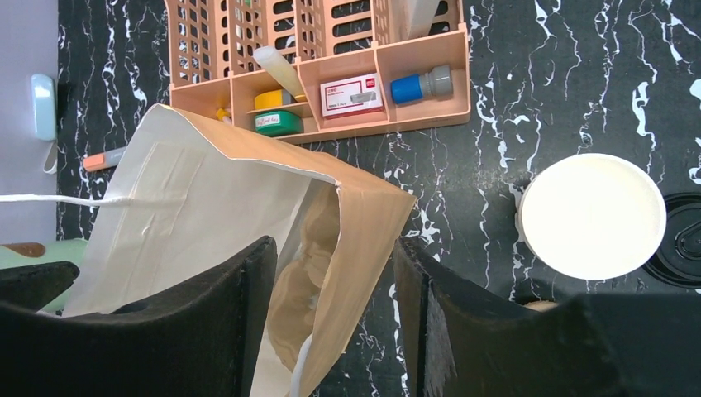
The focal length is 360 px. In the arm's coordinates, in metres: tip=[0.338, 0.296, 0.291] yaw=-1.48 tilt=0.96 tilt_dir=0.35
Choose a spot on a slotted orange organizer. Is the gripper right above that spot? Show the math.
Slotted orange organizer: pixel (215, 69)
Going straight down, the gripper lands at: (424, 227)
Error right in the picture: about -0.275 m
Error up in the picture: about 0.214 m
Picture right, in the arm's axes = (cos(yaw), sin(yaw)) = (cos(-1.48), sin(-1.48)) = (0.091, -0.996)
Picture up, in the arm's axes = (-sin(yaw), cos(yaw)) = (0.996, 0.091)
Move = error right * picture right + error up * picture up = -0.275 * (0.091, -0.996) + 0.214 * (0.996, 0.091) = (0.188, 0.293) m
New position = tip + move = (0.338, 0.296) + (0.188, 0.293) = (0.526, 0.589) m
Distance to move = sqrt(0.188^2 + 0.293^2) = 0.348 m
Lined up (within 0.02 m)? 0.348 >= 0.02, so no
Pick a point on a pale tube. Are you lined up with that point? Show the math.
Pale tube: pixel (269, 57)
Going straight down, the gripper lands at: (424, 227)
Error right in the picture: about -0.120 m
Error up in the picture: about 0.159 m
Picture right, in the arm's axes = (cos(yaw), sin(yaw)) = (cos(-1.48), sin(-1.48)) = (0.091, -0.996)
Picture up, in the arm's axes = (-sin(yaw), cos(yaw)) = (0.996, 0.091)
Move = error right * picture right + error up * picture up = -0.120 * (0.091, -0.996) + 0.159 * (0.996, 0.091) = (0.147, 0.134) m
New position = tip + move = (0.338, 0.296) + (0.147, 0.134) = (0.485, 0.430) m
Distance to move = sqrt(0.147^2 + 0.134^2) = 0.199 m
Lined up (within 0.02 m)? 0.199 >= 0.02, so no
